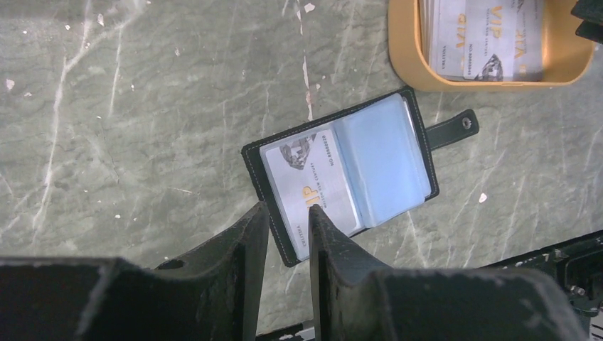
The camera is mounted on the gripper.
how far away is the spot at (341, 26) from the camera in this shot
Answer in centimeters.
That's 24.6 centimeters.
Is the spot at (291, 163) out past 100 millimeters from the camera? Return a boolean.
true
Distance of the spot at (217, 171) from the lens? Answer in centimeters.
Roughly 22.9 centimeters from the viewpoint.
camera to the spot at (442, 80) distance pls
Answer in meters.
I'd estimate 0.225 meters.
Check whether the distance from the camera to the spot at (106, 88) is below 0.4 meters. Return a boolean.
true
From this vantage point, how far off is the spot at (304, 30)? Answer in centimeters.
That's 23.8 centimeters.
